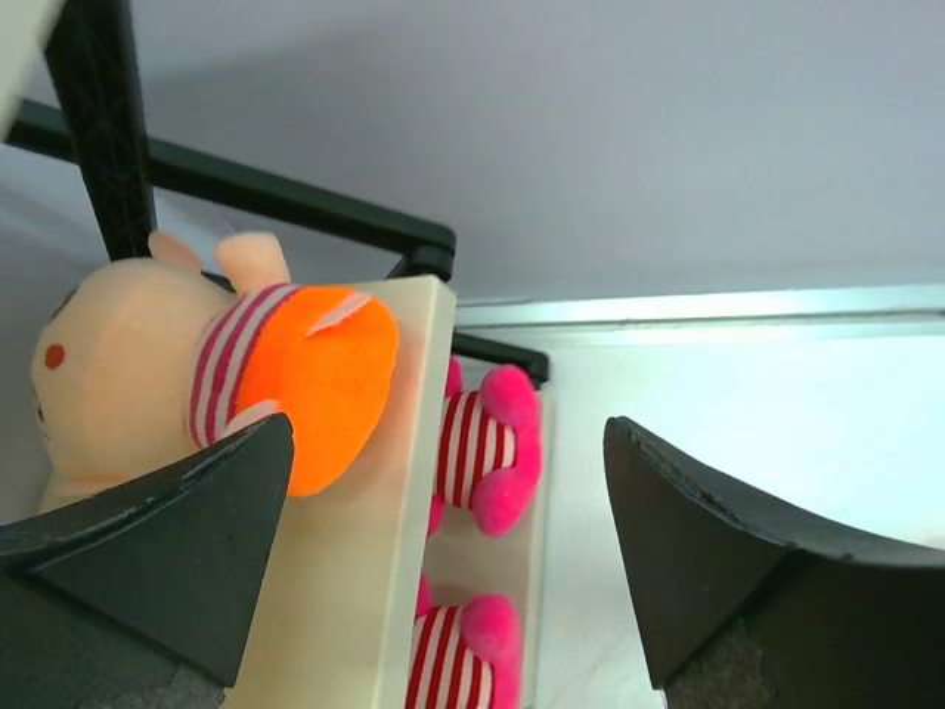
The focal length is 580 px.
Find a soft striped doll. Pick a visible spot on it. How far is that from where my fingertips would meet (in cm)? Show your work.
Where the fingertips would meet: pixel (449, 428), depth ≈ 14.9 cm
Soft striped doll: pixel (490, 427), depth ≈ 40.4 cm
Ahead = object depth − fingertip depth = 40.4 − 14.9 = 25.5 cm
Right of the fingertips ≈ 2.0 cm
Down from the fingertips ≈ 2.9 cm
Straight-line distance = √(ahead² + right² + down²) = √(25.5² + 2.0² + 2.9²) = 25.7 cm
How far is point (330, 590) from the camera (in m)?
0.250
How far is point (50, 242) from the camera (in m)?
0.353
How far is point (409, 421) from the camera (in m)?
0.263
